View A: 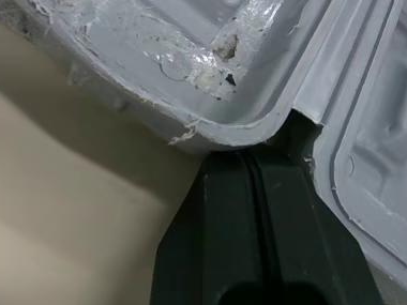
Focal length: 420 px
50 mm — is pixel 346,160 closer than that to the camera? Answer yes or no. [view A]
No.

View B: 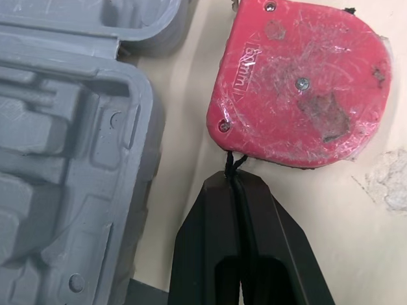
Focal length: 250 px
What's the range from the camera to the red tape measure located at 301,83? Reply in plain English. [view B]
86 mm.

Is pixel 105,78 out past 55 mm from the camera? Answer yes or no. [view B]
Yes.

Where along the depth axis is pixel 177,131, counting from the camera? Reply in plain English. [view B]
Depth: 104 mm.

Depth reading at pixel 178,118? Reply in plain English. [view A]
The camera is 74 mm from pixel 178,118.

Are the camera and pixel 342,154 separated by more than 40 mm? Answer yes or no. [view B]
Yes.

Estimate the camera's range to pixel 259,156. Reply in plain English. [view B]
About 89 mm.

